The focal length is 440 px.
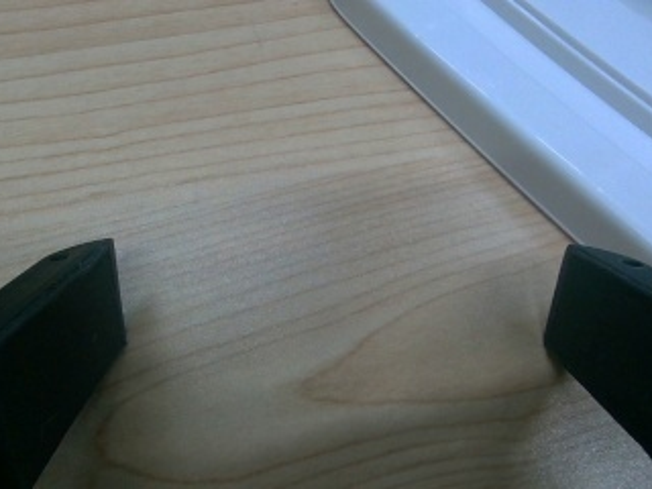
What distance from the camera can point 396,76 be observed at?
133mm

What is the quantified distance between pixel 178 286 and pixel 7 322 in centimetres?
4.4

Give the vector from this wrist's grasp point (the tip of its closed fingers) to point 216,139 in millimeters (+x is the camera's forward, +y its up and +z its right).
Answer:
(5, 35, -31)

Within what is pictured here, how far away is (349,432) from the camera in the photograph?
0.09 m

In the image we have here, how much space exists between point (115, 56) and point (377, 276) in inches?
4.00

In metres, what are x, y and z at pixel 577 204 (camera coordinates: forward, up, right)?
(0.113, 0.010, 0.062)

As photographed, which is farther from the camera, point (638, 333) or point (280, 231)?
point (280, 231)

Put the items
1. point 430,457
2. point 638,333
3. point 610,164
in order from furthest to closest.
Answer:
1. point 610,164
2. point 430,457
3. point 638,333

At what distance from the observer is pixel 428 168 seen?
0.12m

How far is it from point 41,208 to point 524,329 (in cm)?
11.9

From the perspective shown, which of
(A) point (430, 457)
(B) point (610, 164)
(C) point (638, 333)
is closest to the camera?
(C) point (638, 333)

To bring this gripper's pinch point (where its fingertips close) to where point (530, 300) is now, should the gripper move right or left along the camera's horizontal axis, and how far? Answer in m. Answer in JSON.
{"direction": "right", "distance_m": 0.046}

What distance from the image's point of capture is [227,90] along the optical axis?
0.12m

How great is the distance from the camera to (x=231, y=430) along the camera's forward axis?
8.8 cm

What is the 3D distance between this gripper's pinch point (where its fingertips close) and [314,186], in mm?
22

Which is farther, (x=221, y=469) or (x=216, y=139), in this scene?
(x=216, y=139)

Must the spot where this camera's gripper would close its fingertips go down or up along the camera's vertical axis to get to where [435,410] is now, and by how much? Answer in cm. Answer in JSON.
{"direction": "down", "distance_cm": 2.8}

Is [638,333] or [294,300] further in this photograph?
[294,300]

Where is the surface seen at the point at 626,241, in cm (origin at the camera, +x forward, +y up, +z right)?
(10.9, 0.1, 7.0)

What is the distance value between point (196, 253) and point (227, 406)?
0.04m

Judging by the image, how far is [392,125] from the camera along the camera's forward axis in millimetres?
125

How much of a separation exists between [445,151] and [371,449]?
0.08 m

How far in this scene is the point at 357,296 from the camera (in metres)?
0.10

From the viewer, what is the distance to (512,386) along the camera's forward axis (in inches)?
3.83

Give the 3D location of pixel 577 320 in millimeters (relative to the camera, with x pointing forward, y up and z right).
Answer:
(81, -13, 44)

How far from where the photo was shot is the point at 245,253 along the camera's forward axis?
0.10 meters

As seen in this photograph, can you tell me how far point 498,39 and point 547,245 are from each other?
0.07m
